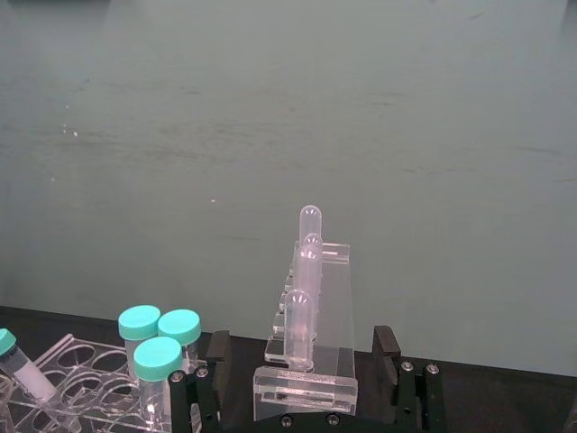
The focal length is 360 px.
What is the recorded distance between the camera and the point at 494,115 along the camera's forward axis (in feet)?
2.107

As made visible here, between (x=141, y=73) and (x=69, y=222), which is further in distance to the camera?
(x=69, y=222)

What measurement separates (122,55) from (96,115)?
5.76 inches

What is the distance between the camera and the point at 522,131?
25.33 inches

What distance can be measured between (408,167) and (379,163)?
5.8 cm

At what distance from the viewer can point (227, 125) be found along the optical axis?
0.737 meters

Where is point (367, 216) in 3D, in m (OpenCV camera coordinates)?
(0.172, -0.001, 0.760)

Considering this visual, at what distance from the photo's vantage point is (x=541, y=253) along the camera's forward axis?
28.51 inches

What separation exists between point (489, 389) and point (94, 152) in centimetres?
85.3

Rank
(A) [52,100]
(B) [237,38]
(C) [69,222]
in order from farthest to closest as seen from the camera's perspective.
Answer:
(C) [69,222] → (A) [52,100] → (B) [237,38]

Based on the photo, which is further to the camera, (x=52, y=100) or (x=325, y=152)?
(x=52, y=100)

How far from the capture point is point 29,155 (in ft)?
2.727

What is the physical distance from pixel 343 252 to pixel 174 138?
0.594m

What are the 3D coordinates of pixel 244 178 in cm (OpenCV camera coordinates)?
(-9.2, -8.6, 77.2)

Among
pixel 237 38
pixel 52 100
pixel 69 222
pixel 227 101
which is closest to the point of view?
pixel 237 38

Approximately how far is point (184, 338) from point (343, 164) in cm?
52.7

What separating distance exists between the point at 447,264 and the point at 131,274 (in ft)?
2.505

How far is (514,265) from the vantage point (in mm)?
745

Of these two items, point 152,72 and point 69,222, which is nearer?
point 152,72

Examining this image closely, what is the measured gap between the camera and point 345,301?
0.226 metres

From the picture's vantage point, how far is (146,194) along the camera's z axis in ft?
2.693

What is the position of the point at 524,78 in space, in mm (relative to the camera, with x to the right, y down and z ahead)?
(415, -243, 616)

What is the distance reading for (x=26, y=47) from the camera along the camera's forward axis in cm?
74.7
